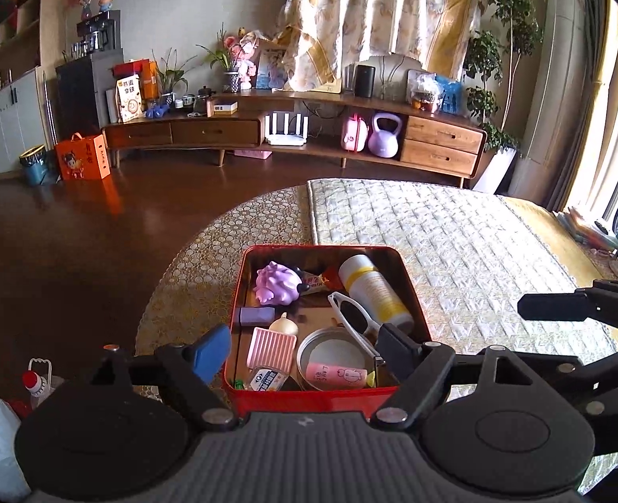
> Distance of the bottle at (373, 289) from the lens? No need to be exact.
31 cm.
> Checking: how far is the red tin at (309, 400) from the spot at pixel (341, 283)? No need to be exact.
16 cm.
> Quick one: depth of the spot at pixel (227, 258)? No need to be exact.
42 cm.
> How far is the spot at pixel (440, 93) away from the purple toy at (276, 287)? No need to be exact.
176 cm.
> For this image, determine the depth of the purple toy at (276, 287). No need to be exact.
31 cm.
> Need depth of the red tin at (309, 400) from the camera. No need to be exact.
21 cm.
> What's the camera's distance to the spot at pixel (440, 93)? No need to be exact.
150 cm.
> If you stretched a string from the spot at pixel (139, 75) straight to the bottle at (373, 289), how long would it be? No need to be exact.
219 cm.
